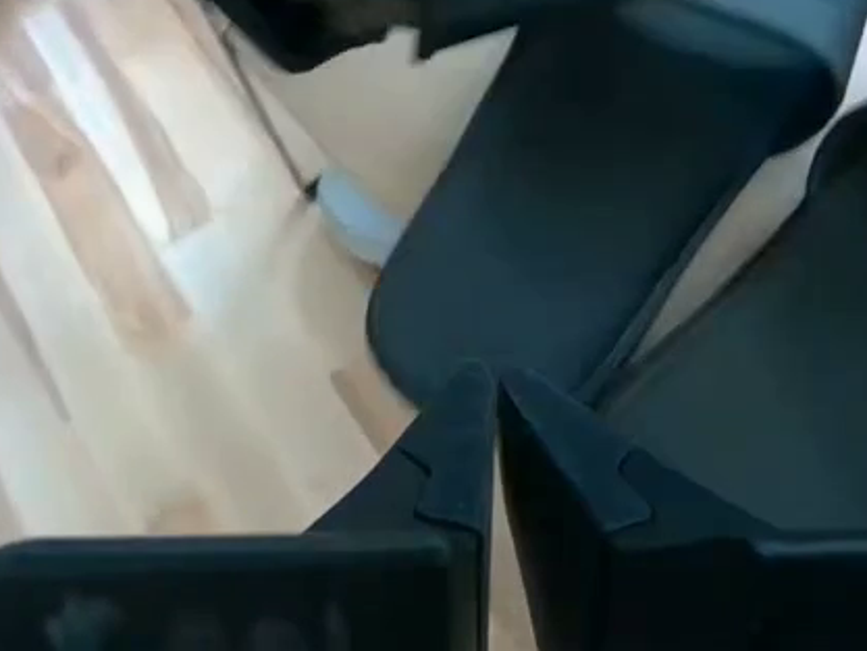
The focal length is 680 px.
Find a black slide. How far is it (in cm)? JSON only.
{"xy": [647, 98], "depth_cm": 21.0}
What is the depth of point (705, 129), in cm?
20.8
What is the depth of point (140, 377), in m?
0.385
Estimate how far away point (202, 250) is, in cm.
41.3
